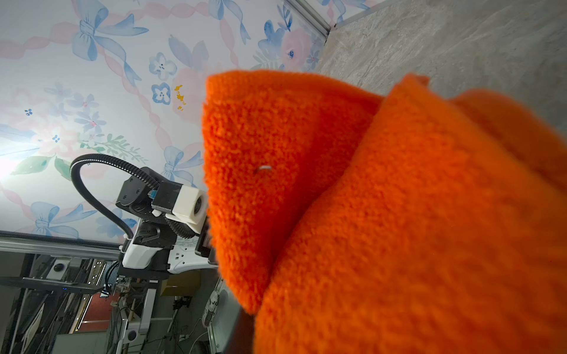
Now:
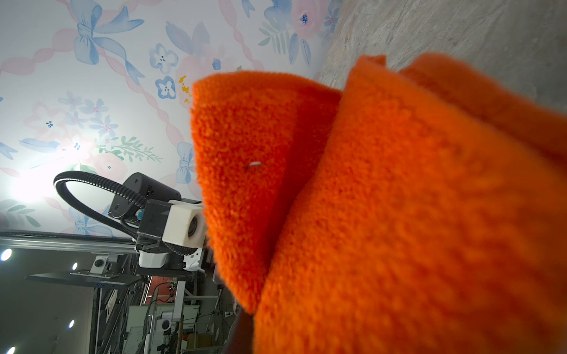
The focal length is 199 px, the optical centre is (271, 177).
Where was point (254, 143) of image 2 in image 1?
moved
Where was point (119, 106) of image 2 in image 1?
[110, 104]
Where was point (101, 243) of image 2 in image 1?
[64, 245]
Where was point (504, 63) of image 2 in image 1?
hidden
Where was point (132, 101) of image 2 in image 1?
[125, 101]
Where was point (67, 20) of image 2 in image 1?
[70, 15]
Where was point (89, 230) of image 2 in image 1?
[52, 230]
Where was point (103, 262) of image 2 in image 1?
[63, 266]
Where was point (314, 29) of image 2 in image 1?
[299, 64]
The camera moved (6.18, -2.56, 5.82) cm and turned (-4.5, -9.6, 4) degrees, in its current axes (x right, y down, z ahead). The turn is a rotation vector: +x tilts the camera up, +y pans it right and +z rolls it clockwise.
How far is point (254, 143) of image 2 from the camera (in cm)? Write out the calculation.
Same point in image 1: it moved, so can't triangulate
Estimated depth ≈ 6.4 cm
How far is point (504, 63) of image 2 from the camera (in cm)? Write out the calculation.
Same point in image 1: hidden, so can't triangulate
Estimated depth ≈ 25.8 cm
